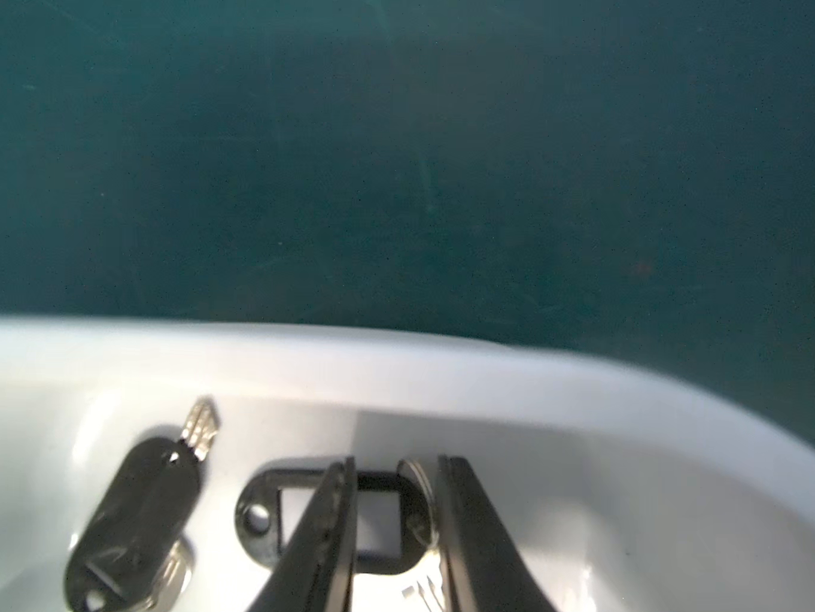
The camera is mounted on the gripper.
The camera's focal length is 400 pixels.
Is the black-tagged key at (139, 518) in the direction the gripper goes when it moves left in the camera image?
1) no
2) yes
=> 2
If image x increased to the left instead, would the x of the black-tagged key at (139, 518) minus the x of the black-framed tag at (269, 490) be positive or negative?
1) negative
2) positive
=> 2
